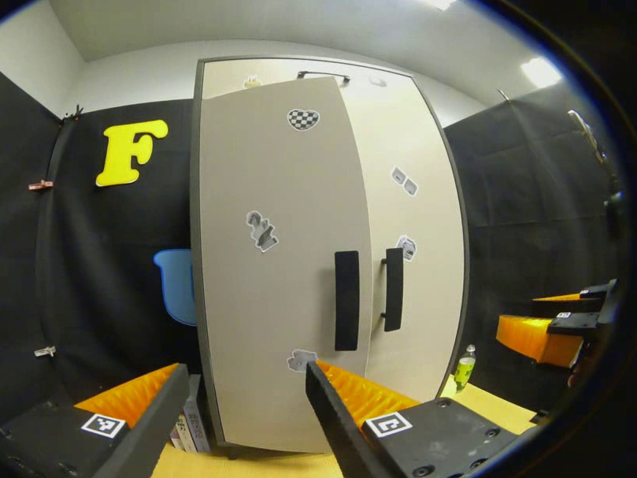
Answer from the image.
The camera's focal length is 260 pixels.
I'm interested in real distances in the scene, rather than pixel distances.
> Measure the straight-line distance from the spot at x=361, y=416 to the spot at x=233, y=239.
306 millimetres
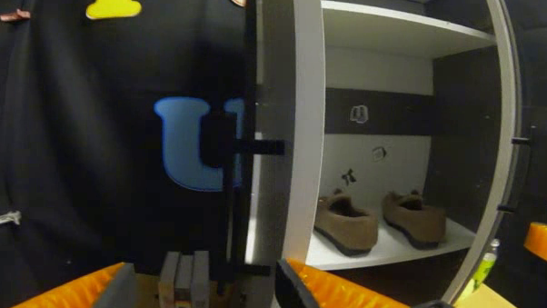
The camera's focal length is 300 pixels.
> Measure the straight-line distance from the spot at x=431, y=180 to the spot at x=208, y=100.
700 millimetres
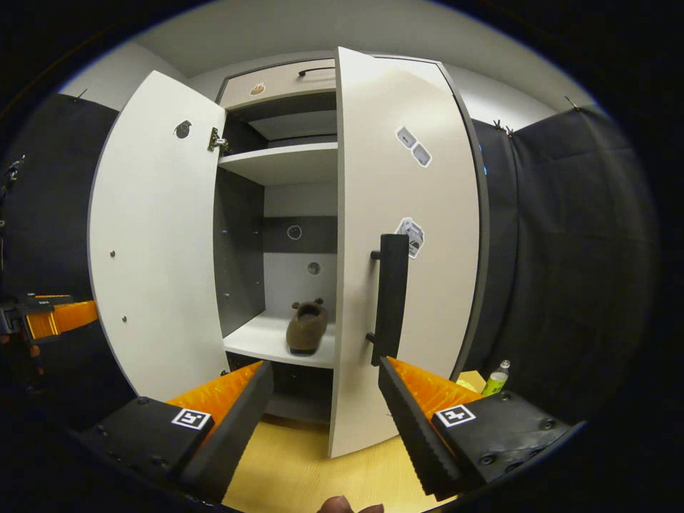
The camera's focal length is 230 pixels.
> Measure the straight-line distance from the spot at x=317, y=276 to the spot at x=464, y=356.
477 millimetres
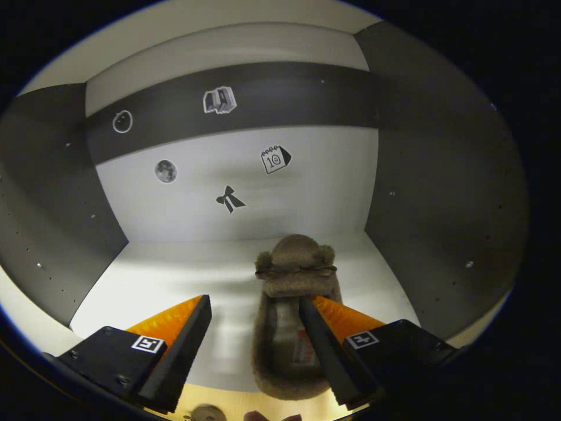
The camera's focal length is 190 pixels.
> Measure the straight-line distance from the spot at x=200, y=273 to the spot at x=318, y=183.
243 millimetres
